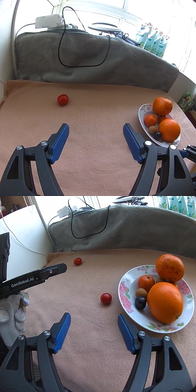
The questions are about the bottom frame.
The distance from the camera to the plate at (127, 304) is 162 millimeters.
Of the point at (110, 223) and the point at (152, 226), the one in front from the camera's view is the point at (152, 226).
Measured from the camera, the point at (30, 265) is 355 millimeters away.
